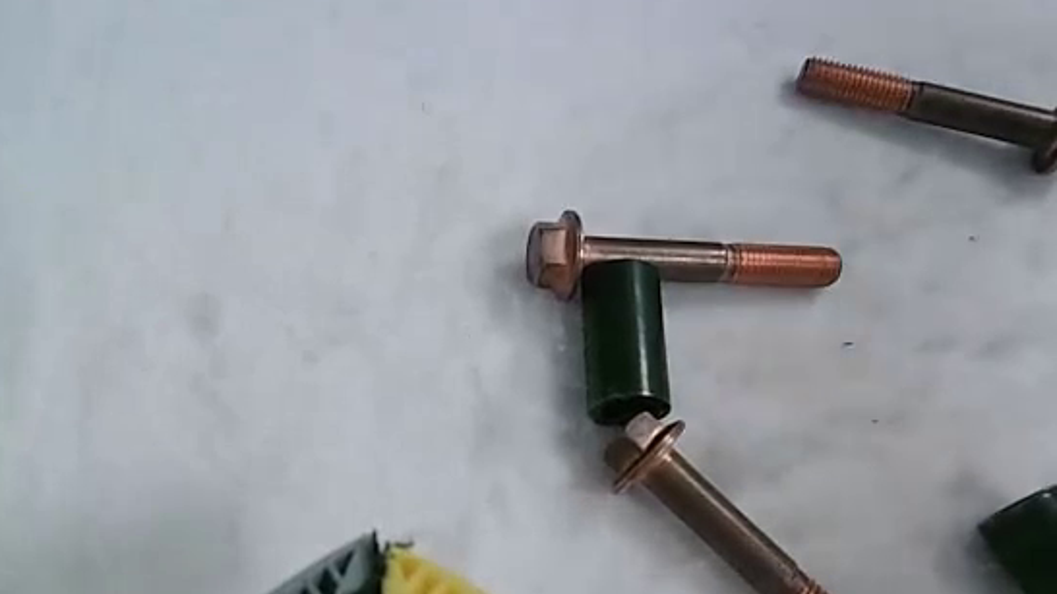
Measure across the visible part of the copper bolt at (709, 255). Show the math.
Real size ≈ 7.2 cm
Endpoints: (527, 255), (837, 255)
Apparent size = 837 - 527 = 310 px
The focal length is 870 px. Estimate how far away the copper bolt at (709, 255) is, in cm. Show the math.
Distance from the camera = focal length × real size / apparent size = 870 × 7.2 / 310 = 20.2 cm
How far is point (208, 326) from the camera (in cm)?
19.9
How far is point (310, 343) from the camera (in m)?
0.199
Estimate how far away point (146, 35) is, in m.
0.232
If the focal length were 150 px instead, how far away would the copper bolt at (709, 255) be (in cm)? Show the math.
Distance from the camera = focal length × real size / apparent size = 150 × 7.2 / 310 = 3.5 cm
